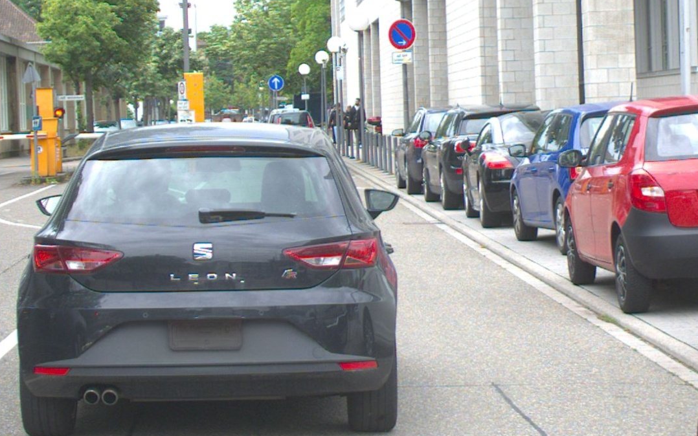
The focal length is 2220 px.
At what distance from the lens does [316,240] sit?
933cm

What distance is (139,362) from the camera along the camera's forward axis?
9130 mm

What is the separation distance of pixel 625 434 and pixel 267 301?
1.94 meters

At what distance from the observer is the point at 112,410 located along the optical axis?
9.33 metres

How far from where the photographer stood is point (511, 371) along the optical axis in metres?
12.6

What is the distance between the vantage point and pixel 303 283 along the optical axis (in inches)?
365

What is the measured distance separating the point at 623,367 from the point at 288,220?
398 centimetres

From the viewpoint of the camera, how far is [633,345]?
13888 mm

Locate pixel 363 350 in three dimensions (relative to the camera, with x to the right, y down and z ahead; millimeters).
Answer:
(60, 555, 9329)

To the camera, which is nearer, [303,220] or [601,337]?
[303,220]

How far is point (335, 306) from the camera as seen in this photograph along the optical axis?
9323 mm

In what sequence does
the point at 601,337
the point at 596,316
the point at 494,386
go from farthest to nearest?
the point at 596,316 → the point at 601,337 → the point at 494,386

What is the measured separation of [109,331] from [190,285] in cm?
39

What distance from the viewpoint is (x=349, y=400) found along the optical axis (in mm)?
9491

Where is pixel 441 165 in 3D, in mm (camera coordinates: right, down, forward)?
(1426, -817, 34360)

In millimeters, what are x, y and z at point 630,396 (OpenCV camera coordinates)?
(1454, 919, 11501)

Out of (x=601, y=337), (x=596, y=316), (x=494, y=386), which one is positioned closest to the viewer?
(x=494, y=386)

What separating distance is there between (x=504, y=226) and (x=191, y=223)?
55.6 feet

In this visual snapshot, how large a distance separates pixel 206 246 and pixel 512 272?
10.5m

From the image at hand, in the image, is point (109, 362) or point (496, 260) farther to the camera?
point (496, 260)

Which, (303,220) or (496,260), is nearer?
(303,220)

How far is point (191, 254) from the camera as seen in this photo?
9.23 meters

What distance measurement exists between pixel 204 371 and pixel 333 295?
0.63 meters
